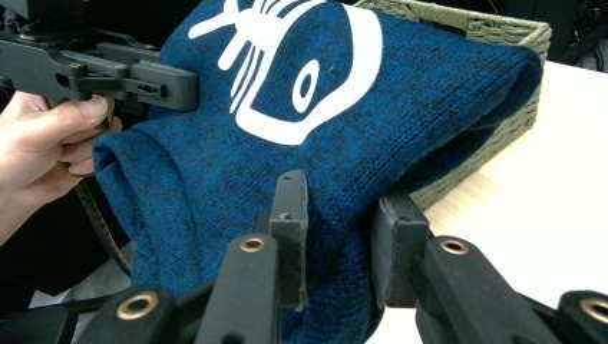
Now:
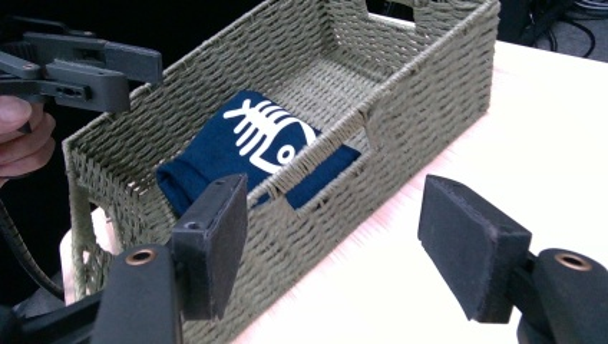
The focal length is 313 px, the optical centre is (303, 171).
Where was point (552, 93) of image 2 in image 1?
[600, 111]
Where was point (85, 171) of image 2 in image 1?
hidden
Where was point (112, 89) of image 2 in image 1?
moved
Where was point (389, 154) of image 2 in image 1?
hidden
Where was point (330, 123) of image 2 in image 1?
hidden
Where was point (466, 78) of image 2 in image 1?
hidden
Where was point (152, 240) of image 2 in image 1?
hidden
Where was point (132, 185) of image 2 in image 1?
hidden
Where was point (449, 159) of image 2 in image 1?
[496, 168]
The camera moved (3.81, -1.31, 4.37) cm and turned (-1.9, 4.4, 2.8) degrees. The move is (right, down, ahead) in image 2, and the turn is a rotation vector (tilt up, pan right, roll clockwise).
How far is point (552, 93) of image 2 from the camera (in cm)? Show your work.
Same point in image 1: (600, 111)
Lens distortion: small
Without the rotation = (600, 111) rotated by (1.9, -4.4, -2.8) degrees = (556, 91)
Parallax in x = 556 - 552 = 4 px, too small to triangulate
Estimated depth ≈ 31.6 cm
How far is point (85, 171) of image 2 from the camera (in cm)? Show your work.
Same point in image 1: hidden, so can't triangulate
Estimated depth ≈ 33.4 cm
